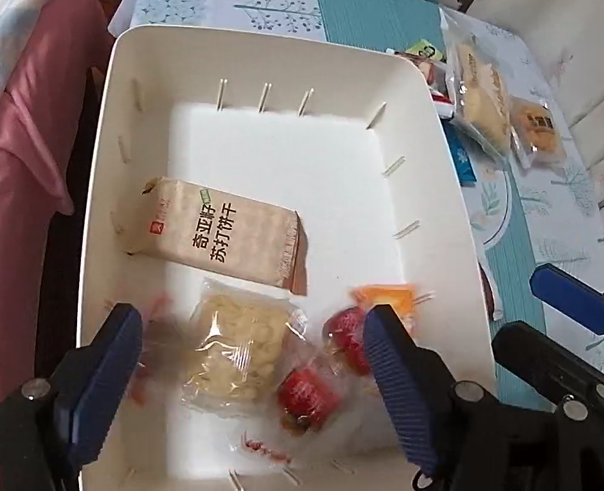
Input: Say the depth of the spot at (x=336, y=231).
Output: 32.5 cm
Input: how far apart the spot at (x=333, y=16) and the spot at (x=387, y=354)
Output: 44.6 cm
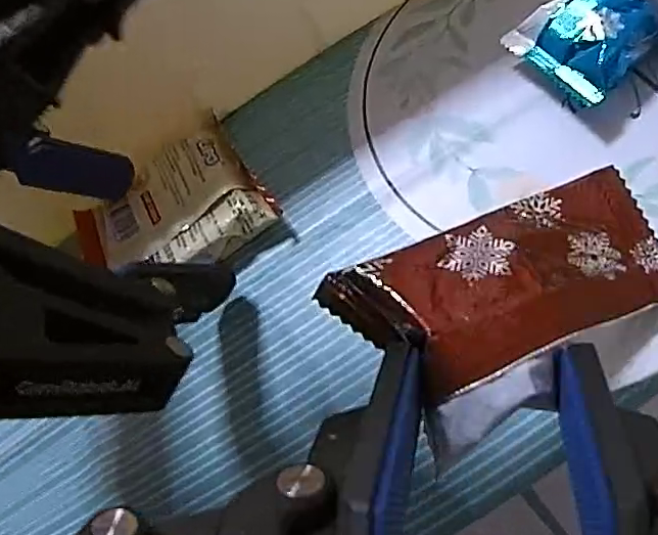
Input: Say the depth of the spot at (x=544, y=74).
Output: 21.9 cm
Input: how far apart the spot at (x=499, y=321) and the spot at (x=125, y=210)
Output: 18.2 cm
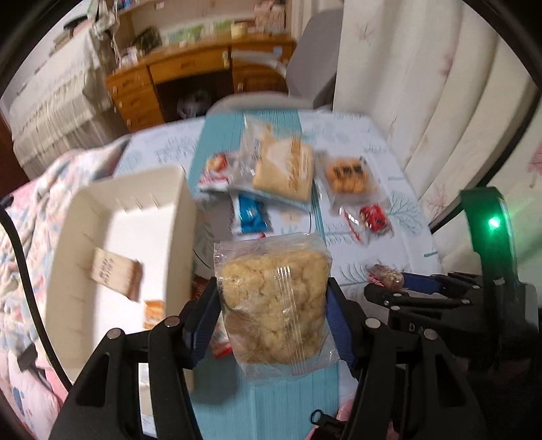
Input: Say the depth of the spot at (x=112, y=285).
Output: 25.0 cm
Input: how far apart the spot at (x=270, y=100) and the spot at (x=347, y=147)
Output: 23.1 cm
